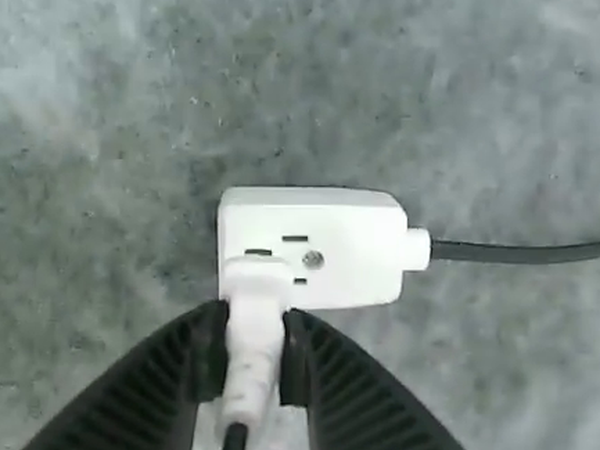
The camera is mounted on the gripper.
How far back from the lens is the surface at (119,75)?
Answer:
16.3cm
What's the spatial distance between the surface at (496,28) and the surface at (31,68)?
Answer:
12.1cm
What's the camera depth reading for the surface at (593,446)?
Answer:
20.7cm
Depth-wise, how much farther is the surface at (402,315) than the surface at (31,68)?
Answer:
2.7cm
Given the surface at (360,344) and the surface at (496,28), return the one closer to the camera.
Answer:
The surface at (496,28)
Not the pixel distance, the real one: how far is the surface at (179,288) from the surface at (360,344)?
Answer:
5.8cm
